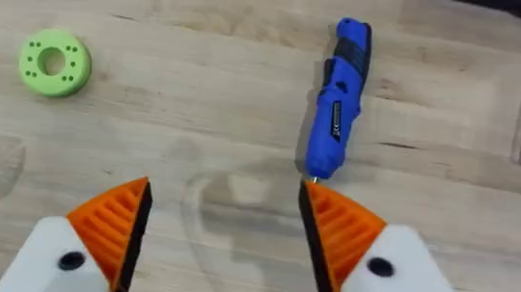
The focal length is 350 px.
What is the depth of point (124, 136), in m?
0.478
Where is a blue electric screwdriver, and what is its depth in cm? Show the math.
Pixel: (345, 66)
Edges: (322, 178), (356, 20)
Apparent span = √((356 - 322)² + (178 - 20)²) = 162 px
Real span ≈ 20.1 cm
Distance = focal length · real span / apparent span = 350 · 20.1 / 162 = 43.4 cm
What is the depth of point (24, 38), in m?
0.484
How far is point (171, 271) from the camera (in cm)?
47.5
